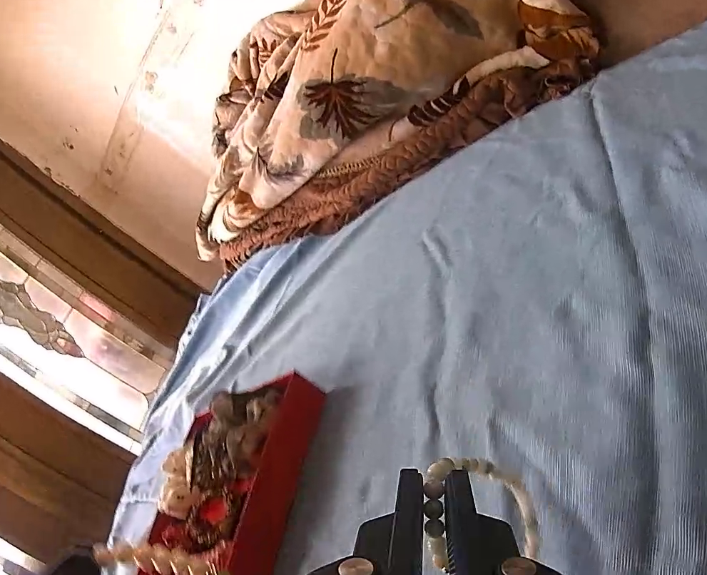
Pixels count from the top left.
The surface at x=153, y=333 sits 51.5 inches from the camera.
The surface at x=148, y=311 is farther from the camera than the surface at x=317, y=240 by 25.5 inches.
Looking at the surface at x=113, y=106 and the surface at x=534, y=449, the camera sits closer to the surface at x=534, y=449.
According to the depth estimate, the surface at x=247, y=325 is 26.7 inches from the camera.
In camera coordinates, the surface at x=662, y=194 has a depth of 8.4 inches.
